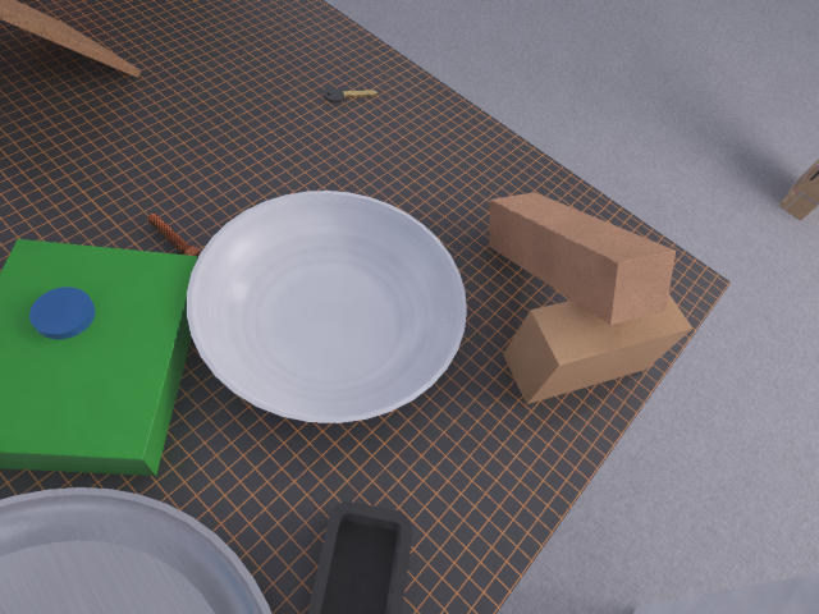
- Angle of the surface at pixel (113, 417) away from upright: 90°
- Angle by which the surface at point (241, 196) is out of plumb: 90°
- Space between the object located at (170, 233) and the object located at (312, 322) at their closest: 27 millimeters
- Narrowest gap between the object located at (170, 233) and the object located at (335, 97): 205 millimeters
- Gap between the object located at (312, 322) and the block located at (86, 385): 3 millimeters
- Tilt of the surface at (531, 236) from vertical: 0°
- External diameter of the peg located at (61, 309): 34 millimeters
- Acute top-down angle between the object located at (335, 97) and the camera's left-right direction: 15°
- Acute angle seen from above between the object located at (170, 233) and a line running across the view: 42°
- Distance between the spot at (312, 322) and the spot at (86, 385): 145 millimeters
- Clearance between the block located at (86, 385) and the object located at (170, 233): 11 millimeters
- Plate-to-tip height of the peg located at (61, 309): 7 millimeters
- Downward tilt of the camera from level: 56°
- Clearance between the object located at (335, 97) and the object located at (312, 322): 157 millimeters
